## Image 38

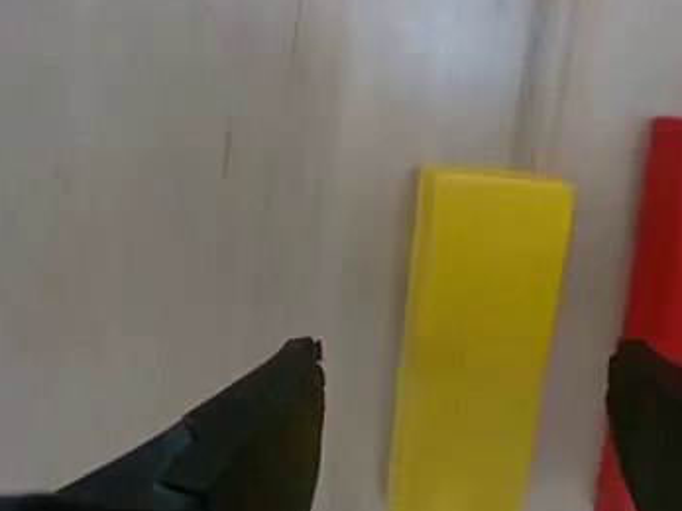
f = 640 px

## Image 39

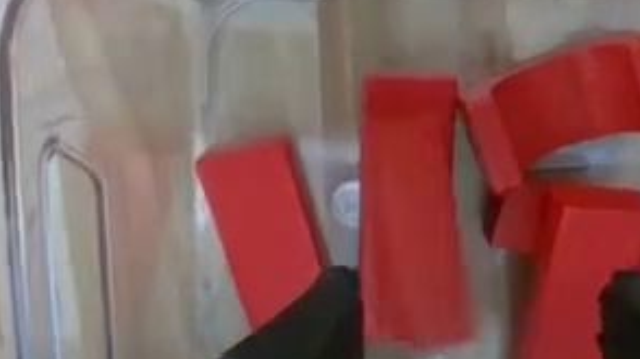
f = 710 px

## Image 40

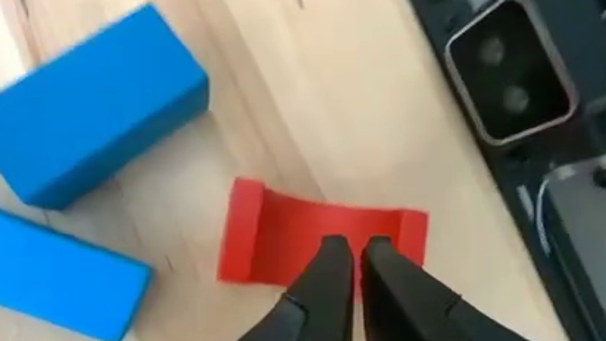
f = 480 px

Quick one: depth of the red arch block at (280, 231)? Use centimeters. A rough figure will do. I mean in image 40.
15

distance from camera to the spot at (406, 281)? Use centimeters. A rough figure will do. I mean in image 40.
8

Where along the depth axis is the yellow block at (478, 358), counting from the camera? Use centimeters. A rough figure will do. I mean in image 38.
11

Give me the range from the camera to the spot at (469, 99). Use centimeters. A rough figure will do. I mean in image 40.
17

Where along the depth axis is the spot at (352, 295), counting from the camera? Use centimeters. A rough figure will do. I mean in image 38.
13

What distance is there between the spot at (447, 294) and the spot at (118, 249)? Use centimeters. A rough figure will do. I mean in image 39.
11

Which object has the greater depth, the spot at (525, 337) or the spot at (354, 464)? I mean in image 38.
spot at (354, 464)

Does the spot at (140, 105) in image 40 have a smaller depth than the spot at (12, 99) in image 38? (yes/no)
no

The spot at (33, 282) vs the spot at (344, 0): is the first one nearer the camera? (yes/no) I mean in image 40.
yes

